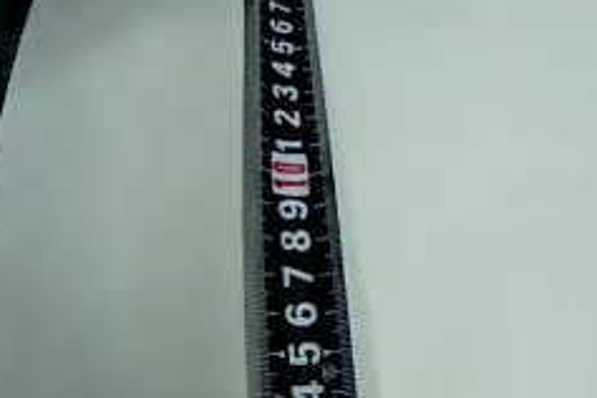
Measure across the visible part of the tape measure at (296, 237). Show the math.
Real size ≈ 2.3 cm
Edge pixels: (251, 242), (339, 234)
Size in pixels = sqrt((339 - 251)^2 + (242 - 234)^2) = 88 px
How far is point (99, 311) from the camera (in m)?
0.155
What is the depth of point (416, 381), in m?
0.141
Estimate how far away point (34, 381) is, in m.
0.150
